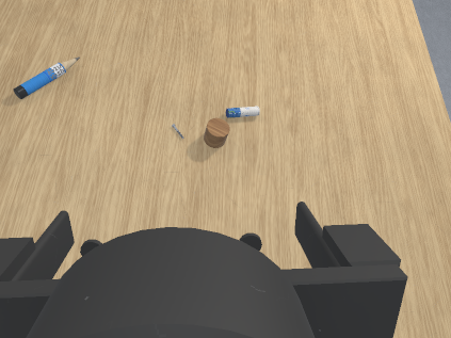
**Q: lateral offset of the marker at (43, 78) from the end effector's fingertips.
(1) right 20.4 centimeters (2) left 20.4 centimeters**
(2) left 20.4 centimeters

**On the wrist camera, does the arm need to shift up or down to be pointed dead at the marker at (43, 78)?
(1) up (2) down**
(1) up

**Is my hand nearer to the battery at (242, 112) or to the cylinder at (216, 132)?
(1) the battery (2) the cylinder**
(2) the cylinder

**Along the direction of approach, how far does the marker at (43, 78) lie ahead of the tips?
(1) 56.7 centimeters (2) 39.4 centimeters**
(2) 39.4 centimeters

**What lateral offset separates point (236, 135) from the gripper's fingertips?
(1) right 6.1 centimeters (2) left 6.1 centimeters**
(1) right 6.1 centimeters

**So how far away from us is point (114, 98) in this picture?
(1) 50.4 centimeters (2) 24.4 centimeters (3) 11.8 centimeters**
(1) 50.4 centimeters

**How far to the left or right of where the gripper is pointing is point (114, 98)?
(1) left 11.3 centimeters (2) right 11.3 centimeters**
(1) left 11.3 centimeters

